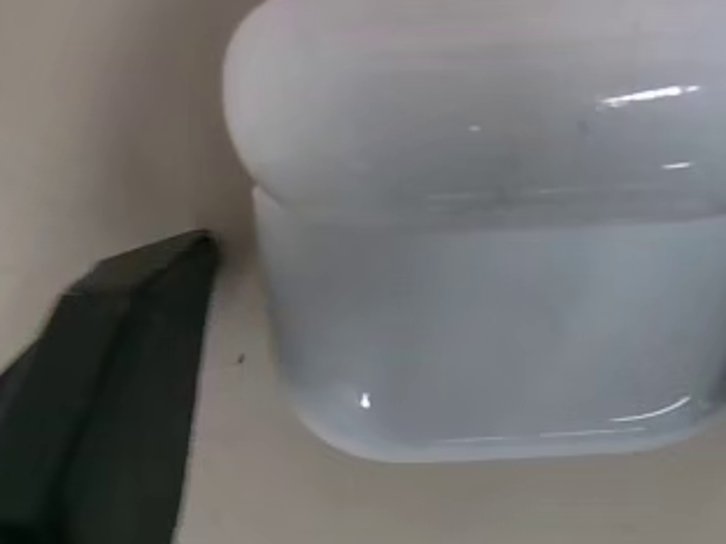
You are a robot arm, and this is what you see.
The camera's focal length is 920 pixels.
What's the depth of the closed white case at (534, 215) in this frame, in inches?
About 3.0 inches
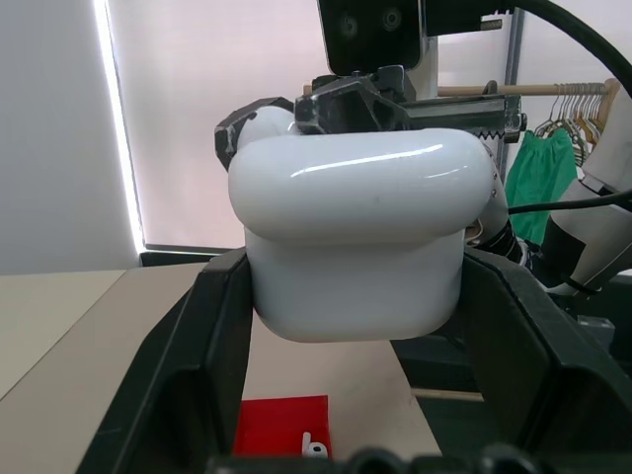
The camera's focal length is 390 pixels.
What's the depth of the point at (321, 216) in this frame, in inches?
About 2.8 inches
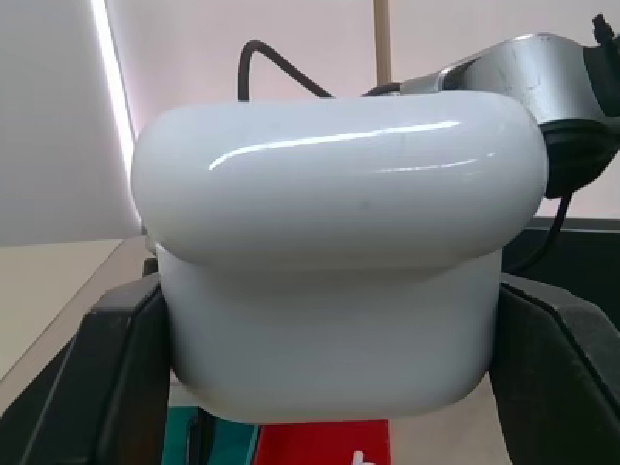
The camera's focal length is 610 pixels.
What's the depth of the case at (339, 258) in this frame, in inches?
About 3.1 inches
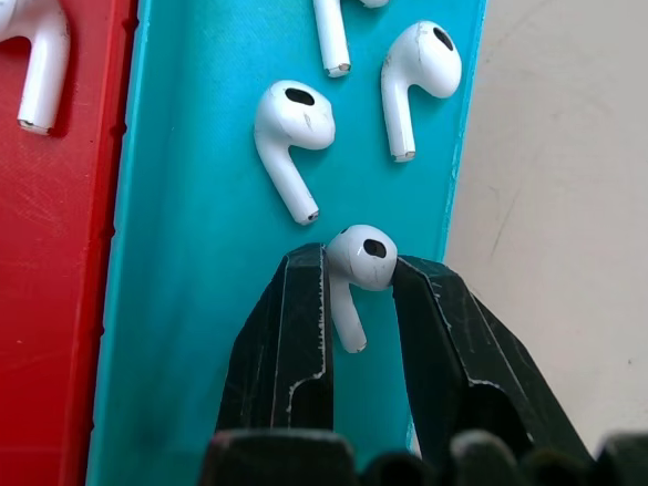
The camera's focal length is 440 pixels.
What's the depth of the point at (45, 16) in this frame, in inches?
About 3.2 inches
